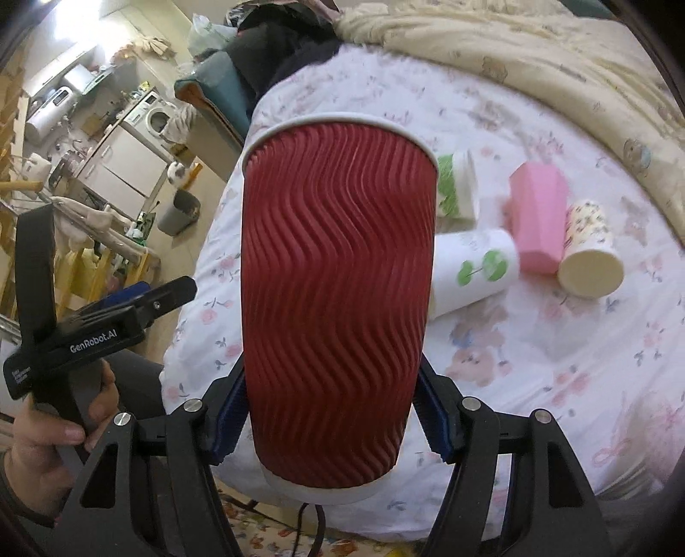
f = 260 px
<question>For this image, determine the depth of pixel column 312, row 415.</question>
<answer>around 0.072m</answer>
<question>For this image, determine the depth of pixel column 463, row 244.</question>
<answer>around 0.180m</answer>
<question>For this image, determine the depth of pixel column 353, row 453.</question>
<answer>around 0.074m</answer>
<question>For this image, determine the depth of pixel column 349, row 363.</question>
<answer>around 0.071m</answer>
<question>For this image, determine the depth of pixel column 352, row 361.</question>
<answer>around 0.071m</answer>
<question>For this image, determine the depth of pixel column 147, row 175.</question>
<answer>around 1.900m</answer>
